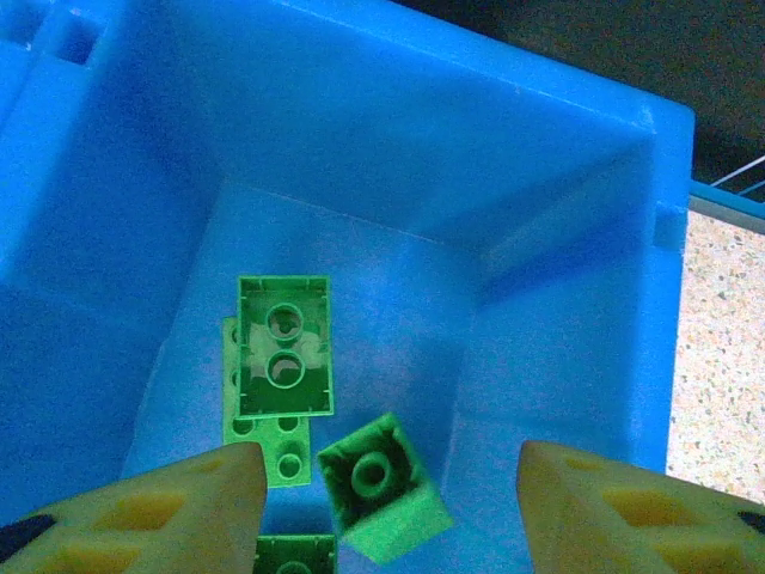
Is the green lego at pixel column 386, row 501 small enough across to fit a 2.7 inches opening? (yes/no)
yes
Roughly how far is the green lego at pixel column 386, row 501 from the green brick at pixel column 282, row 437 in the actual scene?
1.6 inches
